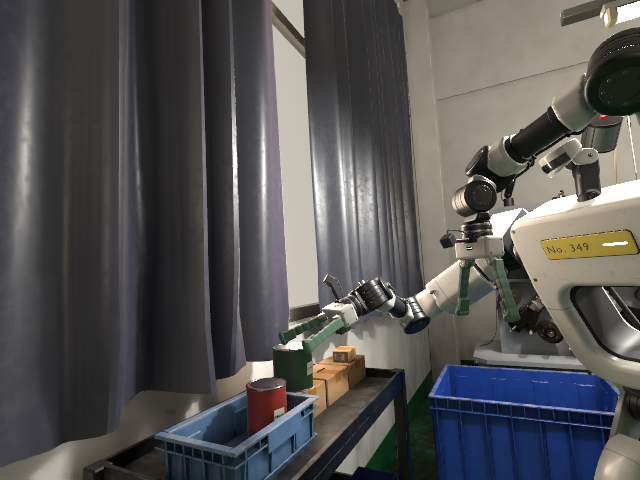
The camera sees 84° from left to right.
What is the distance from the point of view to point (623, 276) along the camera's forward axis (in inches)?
31.50

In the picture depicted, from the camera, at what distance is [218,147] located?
954mm

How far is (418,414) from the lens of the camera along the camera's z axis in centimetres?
320.2

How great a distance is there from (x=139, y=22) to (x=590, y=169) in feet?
3.77

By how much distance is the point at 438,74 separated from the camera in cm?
476.7

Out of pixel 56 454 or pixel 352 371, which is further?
pixel 352 371

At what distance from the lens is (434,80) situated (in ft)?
14.65

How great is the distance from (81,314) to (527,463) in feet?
5.23

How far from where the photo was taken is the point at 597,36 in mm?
3995

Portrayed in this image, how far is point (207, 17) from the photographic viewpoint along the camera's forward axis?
99.2 centimetres

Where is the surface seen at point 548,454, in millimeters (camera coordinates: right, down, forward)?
(855, 803, 1329)

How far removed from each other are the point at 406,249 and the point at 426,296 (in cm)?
148.6

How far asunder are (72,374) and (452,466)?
1484mm

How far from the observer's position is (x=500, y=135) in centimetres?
440.2

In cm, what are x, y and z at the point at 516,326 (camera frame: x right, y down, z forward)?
(109.9, 48.4, 198.4)

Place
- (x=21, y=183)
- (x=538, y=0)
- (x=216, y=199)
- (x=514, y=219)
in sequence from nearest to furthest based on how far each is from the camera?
(x=21, y=183), (x=216, y=199), (x=514, y=219), (x=538, y=0)

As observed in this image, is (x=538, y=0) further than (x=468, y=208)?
Yes

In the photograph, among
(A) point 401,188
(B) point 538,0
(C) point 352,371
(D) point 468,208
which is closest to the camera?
(D) point 468,208

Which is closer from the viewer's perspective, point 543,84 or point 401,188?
point 401,188

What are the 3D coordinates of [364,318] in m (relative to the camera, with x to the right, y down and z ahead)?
(0.226, 0.399, 1.805)

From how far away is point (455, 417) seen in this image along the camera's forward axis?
1.48m

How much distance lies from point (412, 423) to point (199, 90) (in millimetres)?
3090

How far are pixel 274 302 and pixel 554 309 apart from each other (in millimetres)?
811
